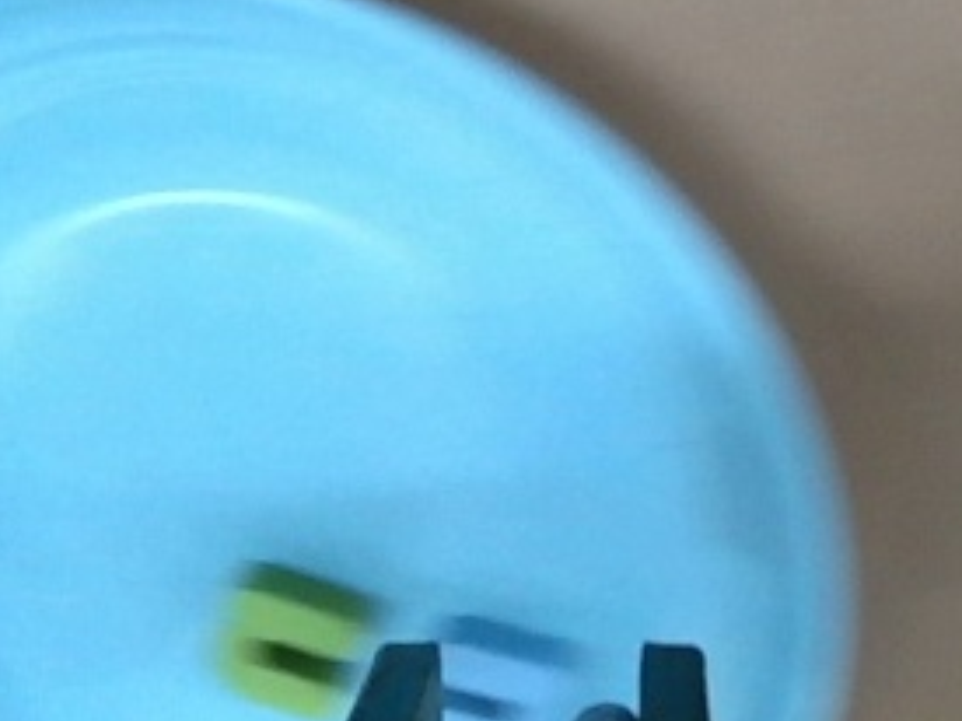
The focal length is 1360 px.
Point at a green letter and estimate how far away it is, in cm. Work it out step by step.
Location: (299, 638)
Opposite edges: (268, 706), (310, 580)
Size in pixels = sqrt((310 - 268)^2 + (706 - 580)^2) = 133 px
Actual size ≈ 2.3 cm
Distance = focal length * actual size / size in pixels = 1360 * 2.3 / 133 = 23.5 cm
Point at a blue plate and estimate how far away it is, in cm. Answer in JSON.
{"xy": [120, 351], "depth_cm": 22.1}
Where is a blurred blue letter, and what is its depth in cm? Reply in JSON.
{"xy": [505, 656], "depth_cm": 22.5}
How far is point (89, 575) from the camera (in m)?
0.235
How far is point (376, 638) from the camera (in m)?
0.232
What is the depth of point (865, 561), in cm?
22.6
